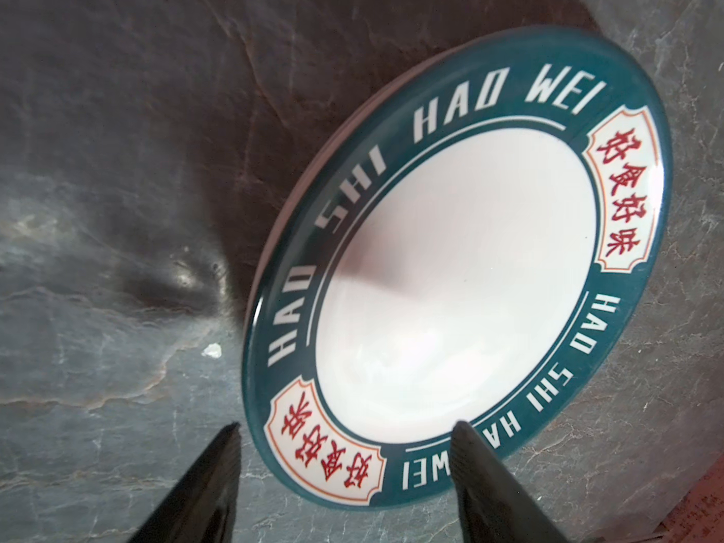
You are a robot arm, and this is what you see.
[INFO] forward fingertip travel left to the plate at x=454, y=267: 0.053 metres
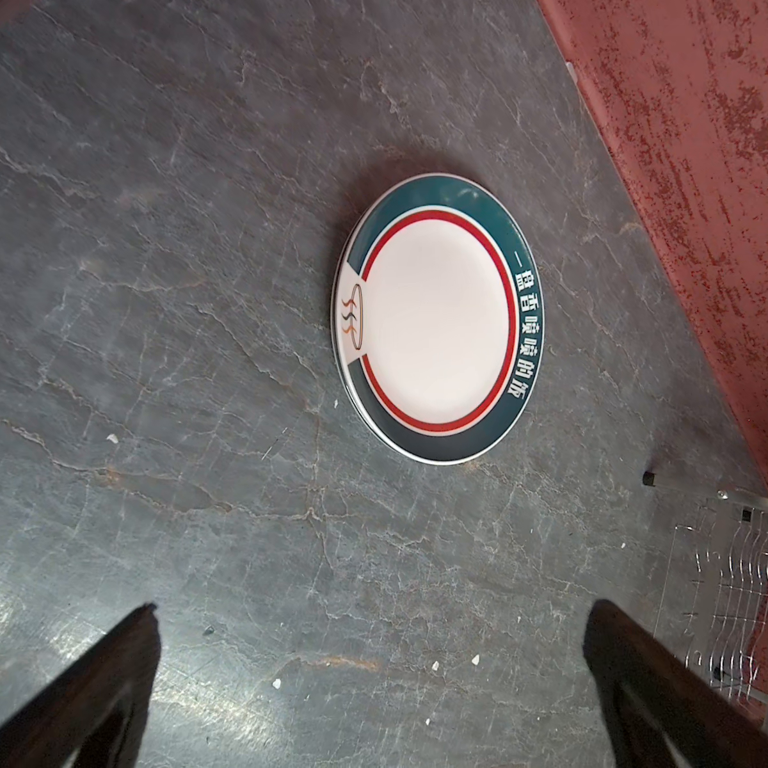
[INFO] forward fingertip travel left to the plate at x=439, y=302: 0.271 metres
